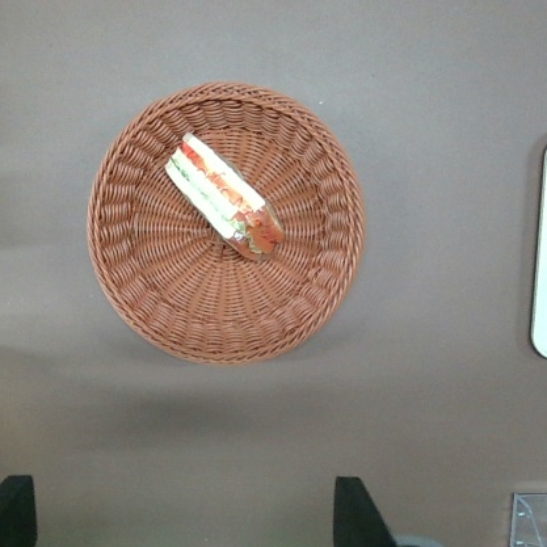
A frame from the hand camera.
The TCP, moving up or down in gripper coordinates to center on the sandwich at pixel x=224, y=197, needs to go 4.5 inches up.
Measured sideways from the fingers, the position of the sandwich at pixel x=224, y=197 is 0.5 inches to the right.
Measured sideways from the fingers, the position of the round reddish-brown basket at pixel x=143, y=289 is 3.2 inches to the left.
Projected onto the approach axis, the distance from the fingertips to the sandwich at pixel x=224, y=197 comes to 13.1 inches.
